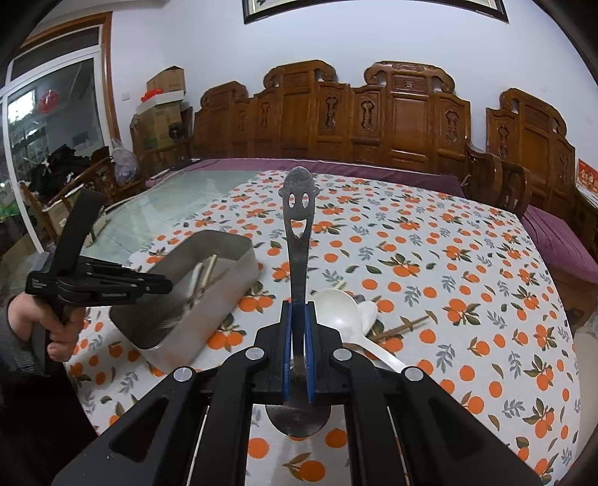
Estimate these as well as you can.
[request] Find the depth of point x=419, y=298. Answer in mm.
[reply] 271 mm.
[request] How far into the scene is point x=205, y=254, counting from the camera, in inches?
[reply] 14.5 in.
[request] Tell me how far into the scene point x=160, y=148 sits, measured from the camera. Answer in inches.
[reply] 61.5 in.
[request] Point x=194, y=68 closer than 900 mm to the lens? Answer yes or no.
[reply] No.
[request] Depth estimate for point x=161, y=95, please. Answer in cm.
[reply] 138.2 cm.
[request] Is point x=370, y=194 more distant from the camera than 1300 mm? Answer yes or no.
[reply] No.
